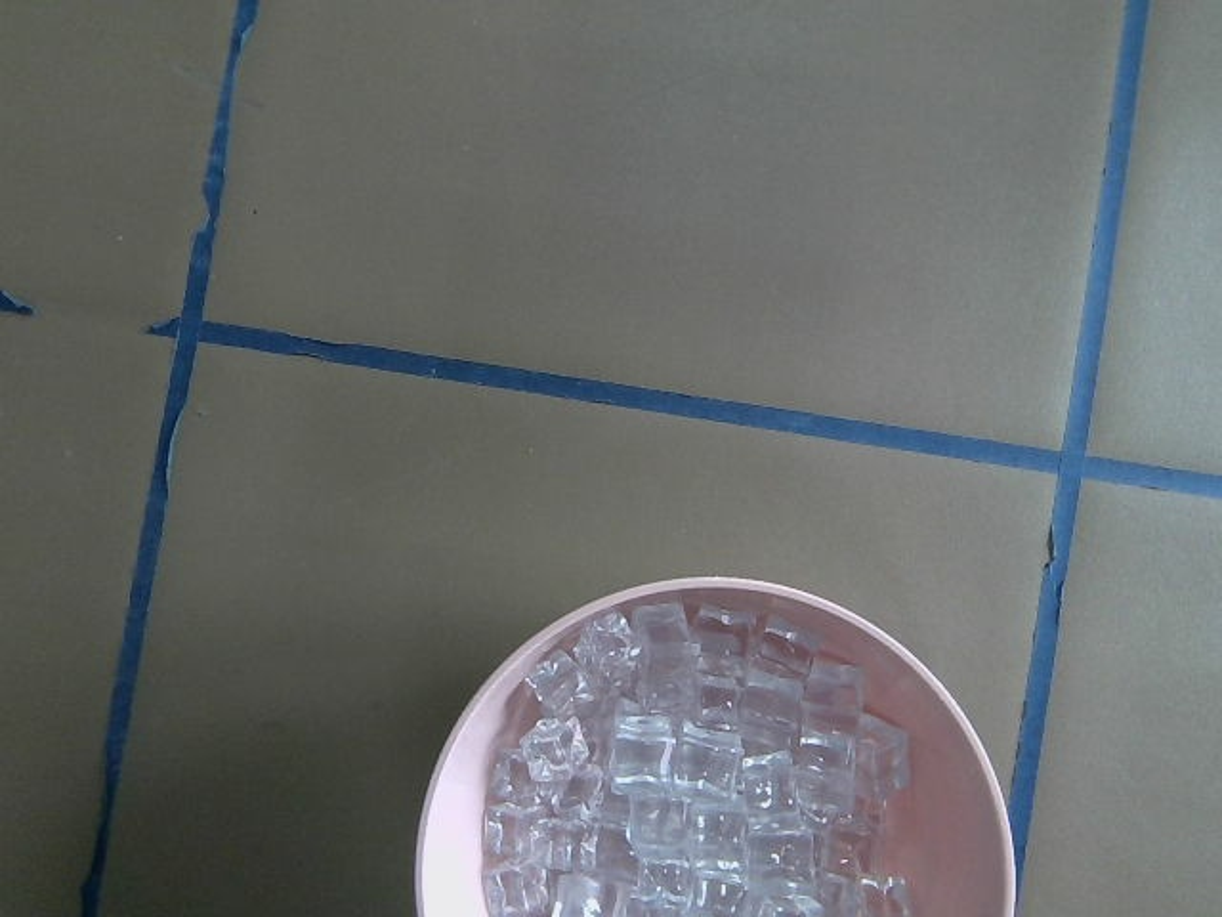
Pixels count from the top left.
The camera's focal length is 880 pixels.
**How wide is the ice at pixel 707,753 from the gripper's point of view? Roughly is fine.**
25mm.

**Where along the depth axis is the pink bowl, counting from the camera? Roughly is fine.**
324mm.

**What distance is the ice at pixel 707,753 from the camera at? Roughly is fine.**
342mm.

